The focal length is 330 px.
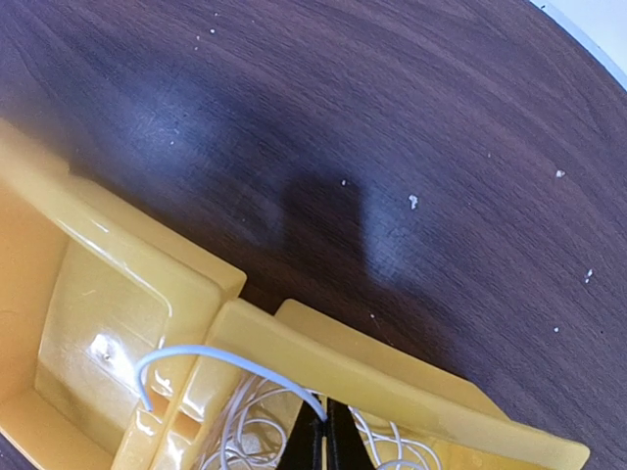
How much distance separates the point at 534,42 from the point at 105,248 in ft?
0.75

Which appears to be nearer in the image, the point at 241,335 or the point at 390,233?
the point at 241,335

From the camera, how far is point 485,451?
0.07 meters

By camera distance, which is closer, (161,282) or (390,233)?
(161,282)

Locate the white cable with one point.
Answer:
[212, 351]

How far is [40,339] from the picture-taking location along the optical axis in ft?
0.47

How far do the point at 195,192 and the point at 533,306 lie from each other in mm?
176

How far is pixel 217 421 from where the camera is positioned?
2.76 inches

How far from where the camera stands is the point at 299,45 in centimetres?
14.9

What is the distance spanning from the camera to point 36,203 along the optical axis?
0.07 m

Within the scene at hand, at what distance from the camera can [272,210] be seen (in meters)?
0.15

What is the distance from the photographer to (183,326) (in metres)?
0.07

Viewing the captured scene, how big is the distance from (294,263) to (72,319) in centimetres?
13.0

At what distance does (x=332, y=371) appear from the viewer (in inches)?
2.60

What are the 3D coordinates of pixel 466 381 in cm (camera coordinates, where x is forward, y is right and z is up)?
(13.6, 7.1, -7.0)

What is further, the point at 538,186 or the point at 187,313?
the point at 538,186

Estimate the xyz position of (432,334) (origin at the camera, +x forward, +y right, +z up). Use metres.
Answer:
(0.143, 0.053, -0.047)

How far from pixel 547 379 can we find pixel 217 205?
196 mm
